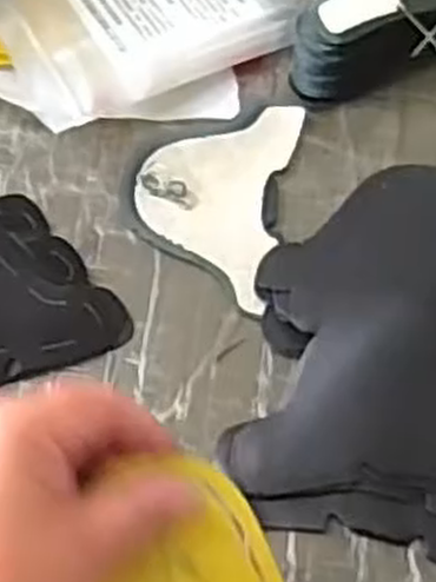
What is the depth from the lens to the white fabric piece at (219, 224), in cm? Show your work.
Opposite edges: (261, 113), (261, 317)
Real size across the line of sight ≈ 10.9 cm
Size in the image = 317 - 113 = 204 px
Focal length ≈ 940 px
Depth = focal length * real size / size in the image = 940 * 10.9 / 204 = 50.2 cm
